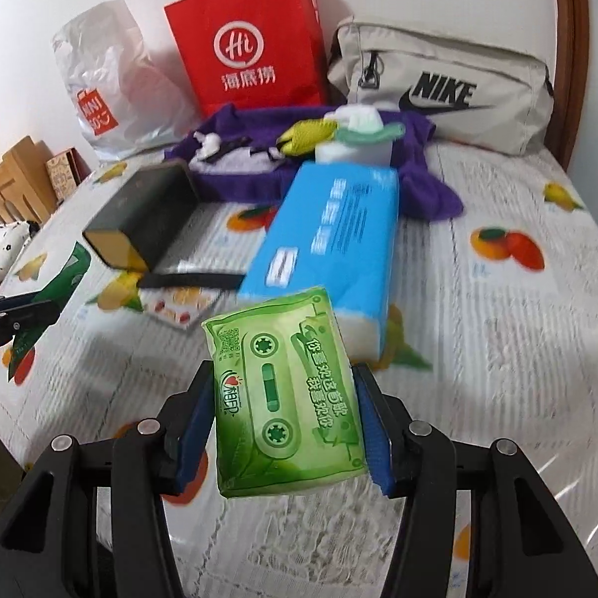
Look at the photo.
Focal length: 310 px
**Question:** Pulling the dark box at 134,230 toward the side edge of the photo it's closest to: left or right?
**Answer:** Left.

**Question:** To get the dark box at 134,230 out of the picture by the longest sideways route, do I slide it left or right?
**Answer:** Right.

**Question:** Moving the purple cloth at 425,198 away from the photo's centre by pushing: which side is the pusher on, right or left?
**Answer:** Left.

